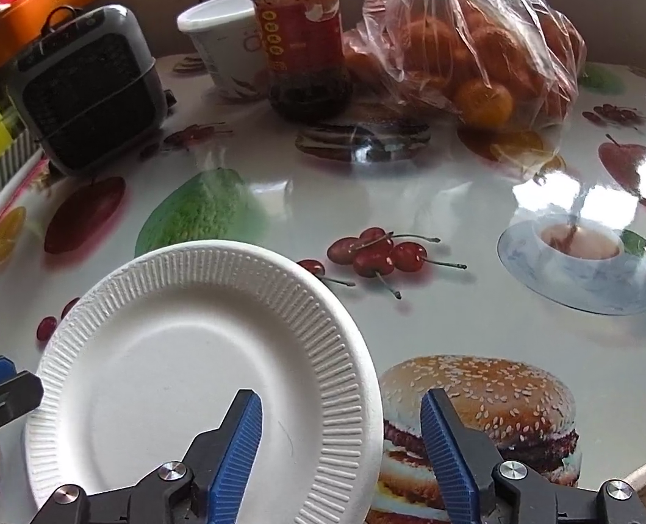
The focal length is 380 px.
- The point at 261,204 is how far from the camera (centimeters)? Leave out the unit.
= 22.1
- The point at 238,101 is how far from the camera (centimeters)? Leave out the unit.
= 31.4
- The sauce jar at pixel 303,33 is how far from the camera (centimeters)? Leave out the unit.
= 21.7
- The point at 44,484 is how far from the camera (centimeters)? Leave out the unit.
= 11.7
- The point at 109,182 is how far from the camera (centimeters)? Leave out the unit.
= 27.2
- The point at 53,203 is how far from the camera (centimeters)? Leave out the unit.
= 27.7
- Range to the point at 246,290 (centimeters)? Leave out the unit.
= 16.7
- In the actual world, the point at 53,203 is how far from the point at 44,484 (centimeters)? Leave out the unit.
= 25.2
